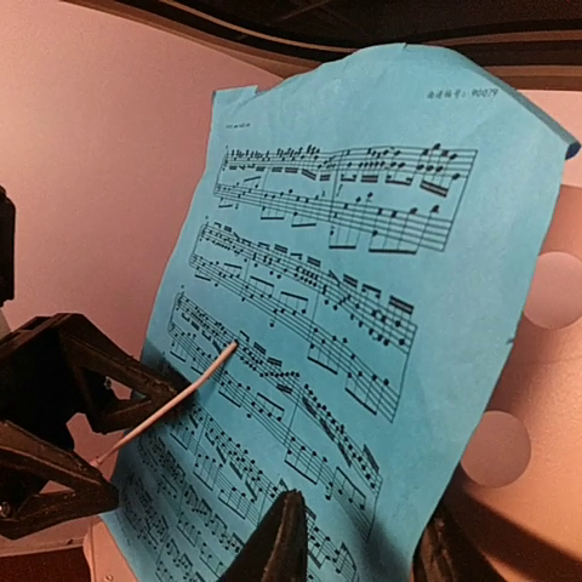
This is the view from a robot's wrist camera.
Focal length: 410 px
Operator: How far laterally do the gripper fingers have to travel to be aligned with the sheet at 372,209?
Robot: 0.004 meters right
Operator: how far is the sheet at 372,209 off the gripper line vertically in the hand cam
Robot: 0.061 meters up
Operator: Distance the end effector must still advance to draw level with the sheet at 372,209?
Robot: 0.053 meters
